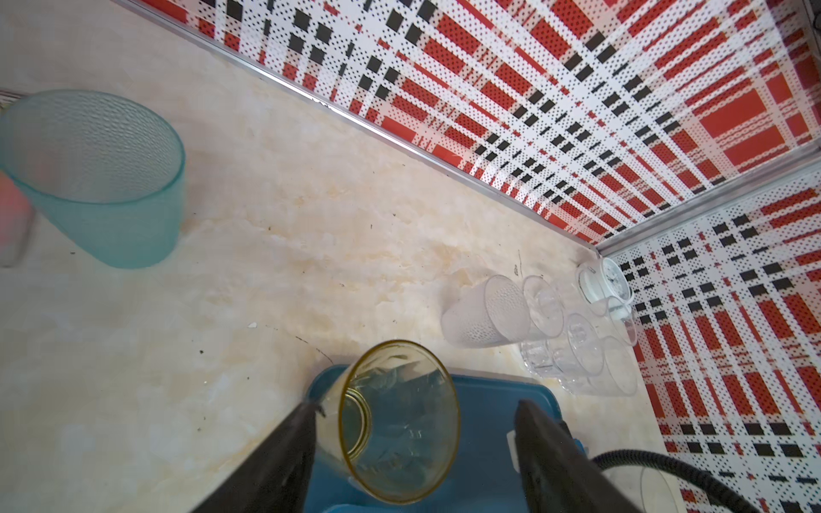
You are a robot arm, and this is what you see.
Horizontally, the tray at (480, 487) is offset from the gripper to the right.
The z-distance from the camera to the tray at (480, 487) is 334 mm.
Aligning the fingers with the tray at (480, 487), as seen in the wrist camera, takes a vertical move of 290 mm down.
